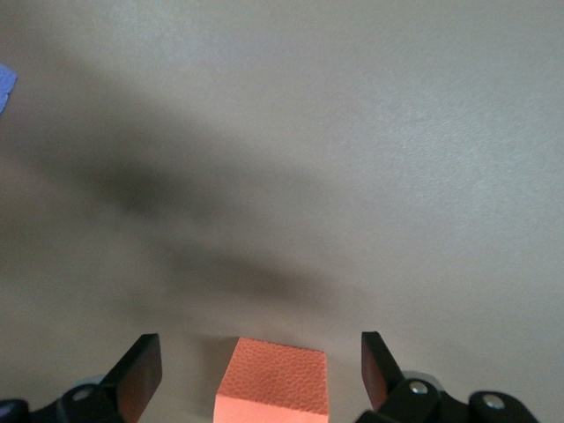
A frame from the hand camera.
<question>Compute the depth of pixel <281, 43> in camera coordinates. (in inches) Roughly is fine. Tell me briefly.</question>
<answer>Depth: 8 inches.</answer>
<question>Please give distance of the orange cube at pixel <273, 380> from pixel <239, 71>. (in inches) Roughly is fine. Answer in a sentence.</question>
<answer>The distance is about 7 inches.</answer>
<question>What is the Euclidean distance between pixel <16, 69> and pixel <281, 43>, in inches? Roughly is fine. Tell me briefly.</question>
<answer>Straight line: 7 inches.</answer>
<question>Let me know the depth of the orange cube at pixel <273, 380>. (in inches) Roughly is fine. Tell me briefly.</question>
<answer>Around 8 inches.</answer>
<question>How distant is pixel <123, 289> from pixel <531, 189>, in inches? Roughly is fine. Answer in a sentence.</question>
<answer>I get 11 inches.</answer>
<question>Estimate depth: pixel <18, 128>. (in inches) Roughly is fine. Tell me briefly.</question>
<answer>9 inches.</answer>
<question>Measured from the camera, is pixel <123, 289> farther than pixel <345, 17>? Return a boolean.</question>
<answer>True</answer>
